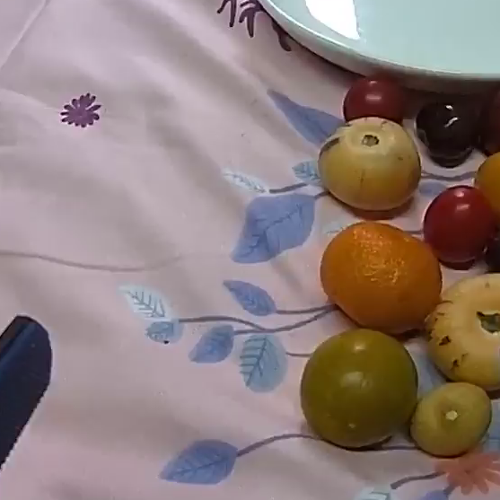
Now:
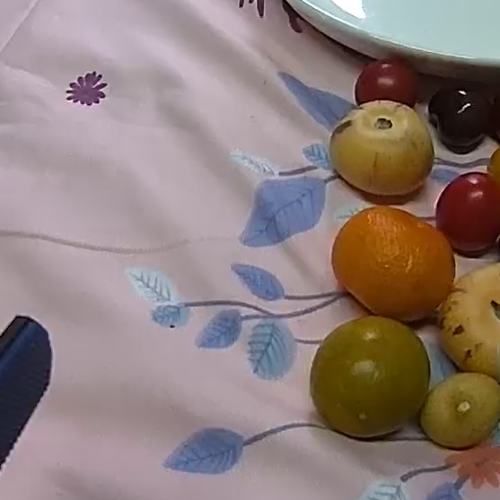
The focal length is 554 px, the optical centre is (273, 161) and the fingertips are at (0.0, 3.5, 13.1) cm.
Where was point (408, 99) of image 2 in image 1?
[395, 114]
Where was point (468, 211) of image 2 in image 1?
[454, 223]
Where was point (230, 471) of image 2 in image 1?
[223, 481]
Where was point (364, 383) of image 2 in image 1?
[352, 394]
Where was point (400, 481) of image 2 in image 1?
[390, 489]
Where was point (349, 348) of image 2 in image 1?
[338, 360]
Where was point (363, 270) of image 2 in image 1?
[350, 284]
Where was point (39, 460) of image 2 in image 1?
[38, 471]
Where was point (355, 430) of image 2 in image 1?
[344, 440]
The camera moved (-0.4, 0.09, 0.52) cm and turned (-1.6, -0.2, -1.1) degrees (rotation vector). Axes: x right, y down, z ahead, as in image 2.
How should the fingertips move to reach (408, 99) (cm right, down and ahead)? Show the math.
In image 1: (395, 114)
Lens distortion: too large to triangulate
Depth by eye ≈ 26.4 cm
Right of the camera ≈ 6.6 cm
Down from the camera ≈ -3.0 cm
Offset = (right, down, depth) − fingertips = (6.6, -3.0, 26.4) − (0.0, 3.5, 13.1) = (6.6, -6.5, 13.3) cm
Between the fingers? no
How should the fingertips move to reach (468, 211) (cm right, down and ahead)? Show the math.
In image 1: (454, 223)
Lens distortion: too large to triangulate
Depth by eye ≈ 20.8 cm
Right of the camera ≈ 7.7 cm
Down from the camera ≈ 2.0 cm
Offset = (right, down, depth) − fingertips = (7.7, 2.0, 20.8) − (0.0, 3.5, 13.1) = (7.7, -1.5, 7.7) cm
Between the fingers? no
